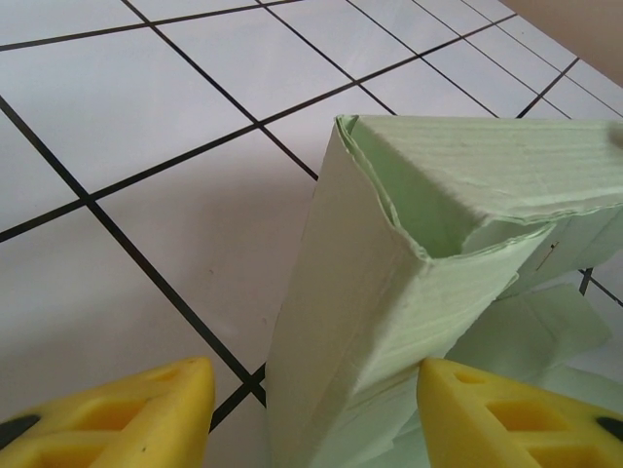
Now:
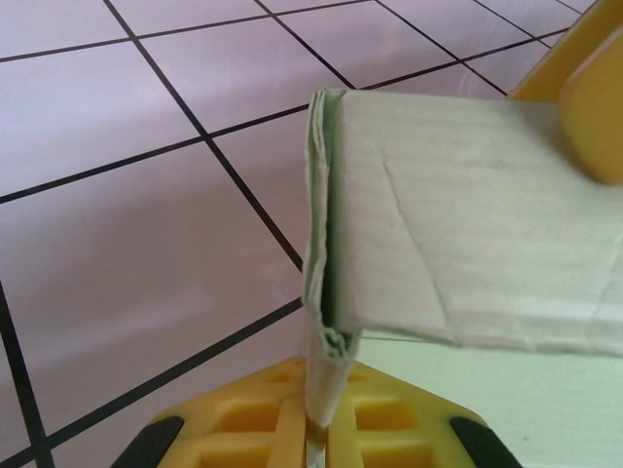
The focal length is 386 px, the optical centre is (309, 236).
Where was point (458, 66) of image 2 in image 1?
[357, 87]
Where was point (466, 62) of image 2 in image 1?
[361, 84]
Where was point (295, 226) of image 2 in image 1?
[213, 306]
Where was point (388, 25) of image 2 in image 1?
[282, 40]
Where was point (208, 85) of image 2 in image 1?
[80, 124]
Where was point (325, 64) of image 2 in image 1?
[220, 91]
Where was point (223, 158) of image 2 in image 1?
[114, 227]
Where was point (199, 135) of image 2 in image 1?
[77, 197]
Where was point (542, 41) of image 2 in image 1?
[424, 58]
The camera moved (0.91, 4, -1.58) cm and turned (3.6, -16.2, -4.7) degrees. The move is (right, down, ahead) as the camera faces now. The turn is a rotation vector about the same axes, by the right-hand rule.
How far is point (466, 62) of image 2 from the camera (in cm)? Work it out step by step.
Same point in image 1: (361, 84)
Lens distortion: small
Corrected for the turn = (361, 84) rotated by (-3.6, 16.2, 4.7) degrees = (490, 109)
Parallax in y = 109 - 62 = 47 px
Pixels from centre = 109 - 236 = -127 px
Depth = (focal length * move down - pixels from centre * move ahead) / parallax = (386 * 4 - (-127) * (-1.58)) / 47 = (1544 - 200.66) / 47 = 1343.34 / 47 = 28.6 cm
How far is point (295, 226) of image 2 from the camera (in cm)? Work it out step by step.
Same point in image 1: (213, 306)
Lens distortion: small
Corrected for the turn = (213, 306) rotated by (-3.6, 16.2, 4.7) degrees = (317, 325)
Parallax in y = 325 - 226 = 99 px
Pixels from centre = 325 - 236 = 89 px
Depth = (focal length * move down - pixels from centre * move ahead) / parallax = (386 * 4 - 89 * (-1.58)) / 99 = (1544 - (-140.62)) / 99 = 1684.62 / 99 = 17.0 cm
